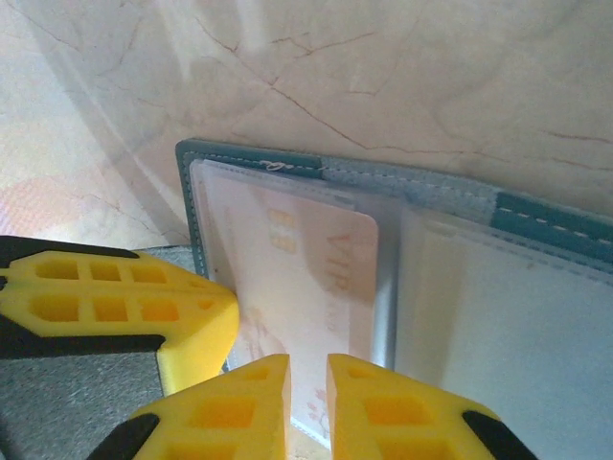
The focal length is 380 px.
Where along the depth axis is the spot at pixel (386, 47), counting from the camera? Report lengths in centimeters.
7.6 cm
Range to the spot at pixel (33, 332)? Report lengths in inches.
3.1 in
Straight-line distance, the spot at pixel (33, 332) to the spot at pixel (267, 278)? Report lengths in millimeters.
57 mm
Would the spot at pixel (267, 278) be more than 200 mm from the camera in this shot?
no
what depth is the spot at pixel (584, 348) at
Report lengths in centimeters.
6.8 cm
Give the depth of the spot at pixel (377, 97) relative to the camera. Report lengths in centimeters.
8.1 cm
